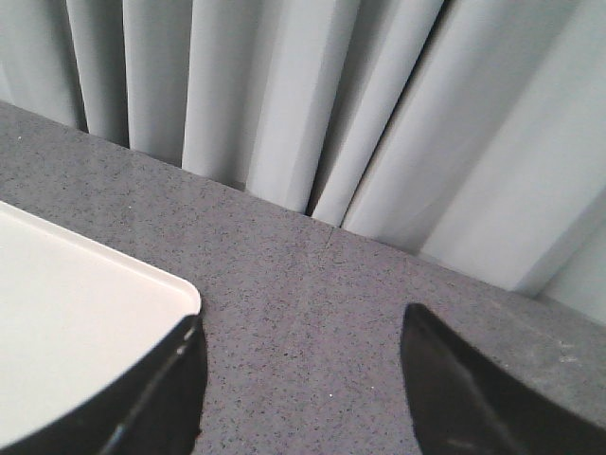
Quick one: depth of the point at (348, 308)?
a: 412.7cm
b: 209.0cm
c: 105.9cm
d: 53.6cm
d: 53.6cm
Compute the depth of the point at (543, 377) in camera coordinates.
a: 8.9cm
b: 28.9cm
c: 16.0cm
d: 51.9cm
d: 51.9cm
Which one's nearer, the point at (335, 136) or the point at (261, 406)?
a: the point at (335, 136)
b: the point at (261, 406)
b: the point at (261, 406)
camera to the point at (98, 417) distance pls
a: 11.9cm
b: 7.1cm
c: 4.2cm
b: 7.1cm
